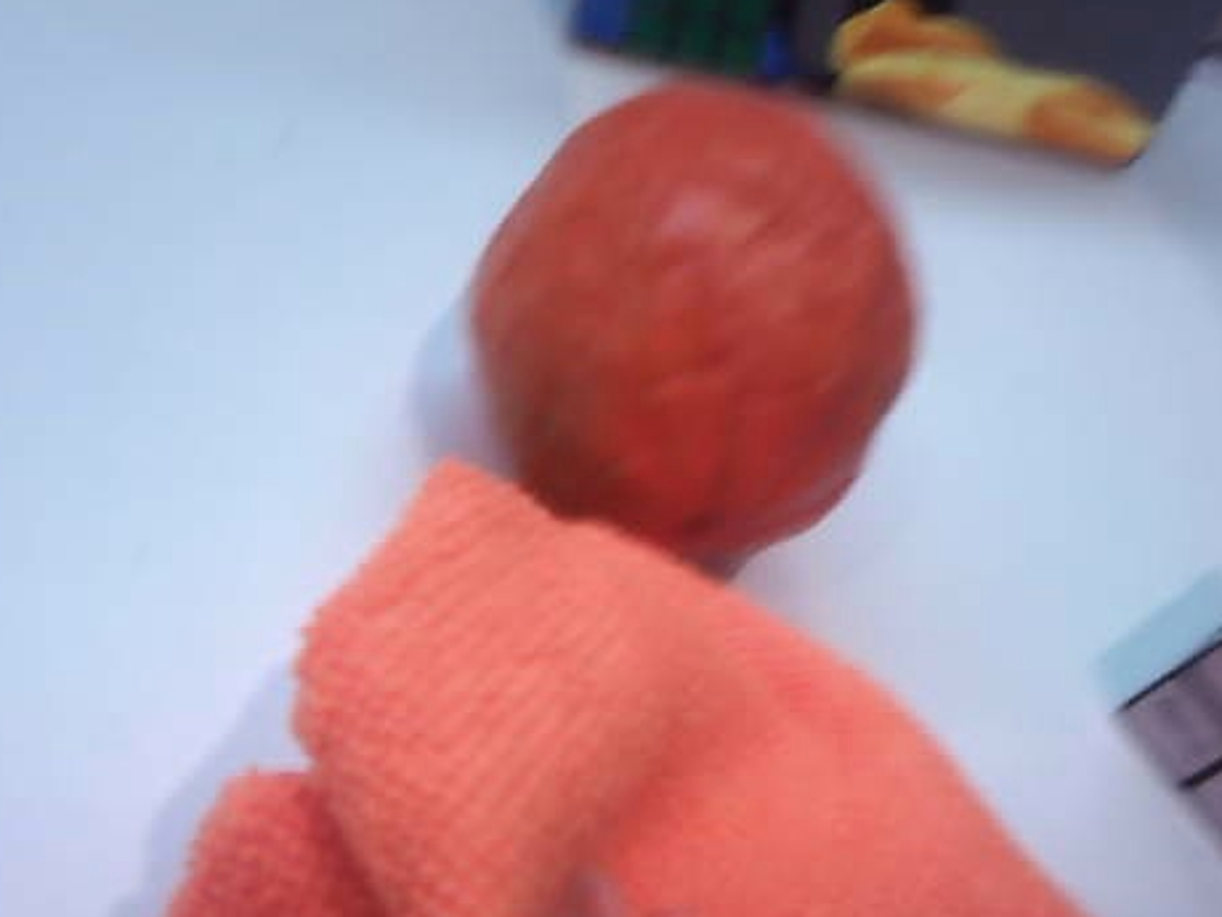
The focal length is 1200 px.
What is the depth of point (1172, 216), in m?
0.380
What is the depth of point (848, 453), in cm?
18.7
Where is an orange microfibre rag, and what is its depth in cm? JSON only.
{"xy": [737, 846], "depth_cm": 11.8}
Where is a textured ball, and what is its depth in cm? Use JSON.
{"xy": [694, 320], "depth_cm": 16.9}
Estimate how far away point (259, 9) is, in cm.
27.2
